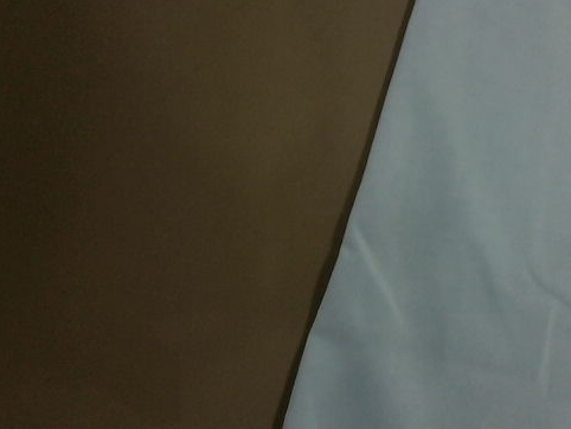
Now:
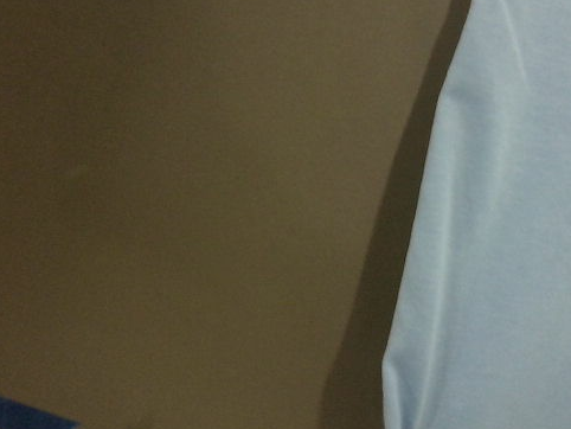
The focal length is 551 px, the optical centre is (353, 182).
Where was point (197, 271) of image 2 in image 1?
out of view
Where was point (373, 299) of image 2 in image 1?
out of view
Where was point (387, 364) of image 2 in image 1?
out of view
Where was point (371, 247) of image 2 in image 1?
out of view
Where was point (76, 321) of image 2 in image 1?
out of view
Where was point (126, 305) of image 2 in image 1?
out of view
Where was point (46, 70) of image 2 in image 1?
out of view
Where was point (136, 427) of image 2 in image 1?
out of view
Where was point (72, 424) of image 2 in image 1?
out of view
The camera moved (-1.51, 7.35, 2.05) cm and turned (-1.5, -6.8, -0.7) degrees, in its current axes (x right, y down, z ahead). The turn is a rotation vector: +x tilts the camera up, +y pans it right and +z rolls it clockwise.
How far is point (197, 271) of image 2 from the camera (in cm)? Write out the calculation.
Same point in image 1: out of view, so can't triangulate
Depth by eye ≈ 16.8 cm
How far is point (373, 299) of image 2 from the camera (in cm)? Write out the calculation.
Same point in image 1: out of view, so can't triangulate
Depth by eye ≈ 16.9 cm
